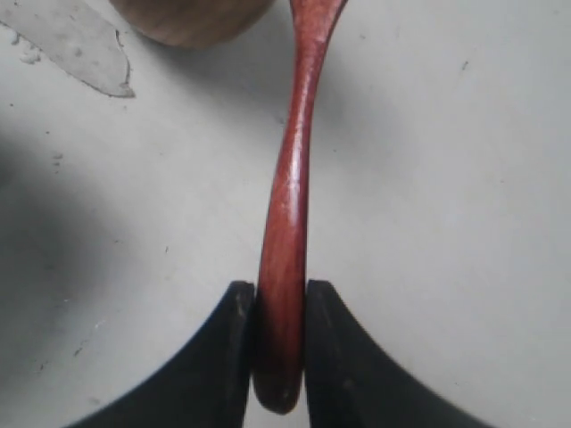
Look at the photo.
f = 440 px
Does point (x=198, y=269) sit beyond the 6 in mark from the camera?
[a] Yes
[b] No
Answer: [a] Yes
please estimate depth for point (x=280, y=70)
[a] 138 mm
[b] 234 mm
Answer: [b] 234 mm
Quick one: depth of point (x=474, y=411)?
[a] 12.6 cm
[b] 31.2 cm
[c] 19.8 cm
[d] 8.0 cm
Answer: [b] 31.2 cm
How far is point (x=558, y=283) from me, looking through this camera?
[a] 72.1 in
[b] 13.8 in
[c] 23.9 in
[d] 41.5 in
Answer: [b] 13.8 in
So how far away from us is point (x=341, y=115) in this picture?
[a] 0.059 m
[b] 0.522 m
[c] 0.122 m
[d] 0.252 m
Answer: [d] 0.252 m
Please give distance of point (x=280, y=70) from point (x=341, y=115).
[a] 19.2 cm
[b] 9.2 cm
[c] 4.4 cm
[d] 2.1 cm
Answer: [c] 4.4 cm
